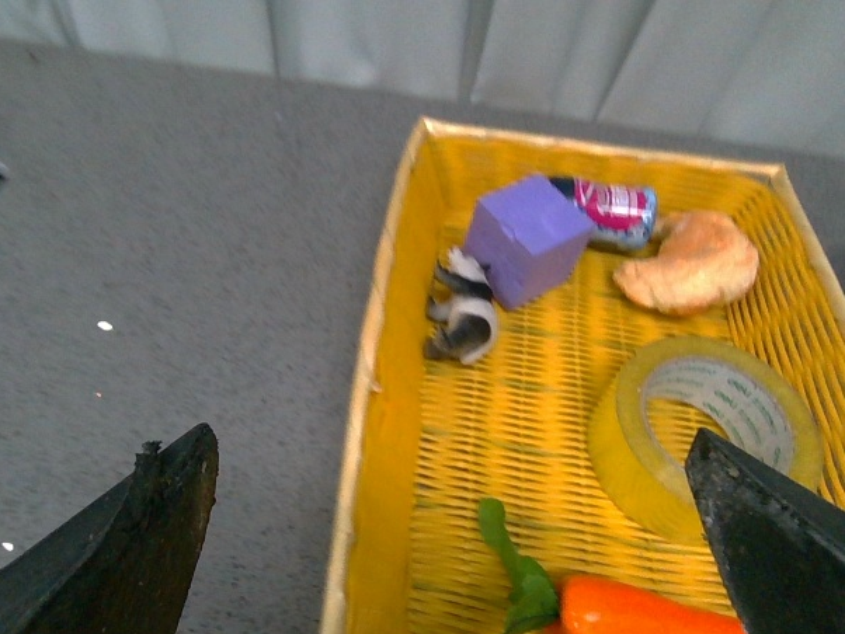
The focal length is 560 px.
To get the tape at (702,372) out of the picture by the shortest sideways route, do I slide it left or right?
=> right
Suppose a fan blew on the tape at (702,372) from the side that faces away from the centre of the picture. Which way would it get pushed, right or left?
=> left
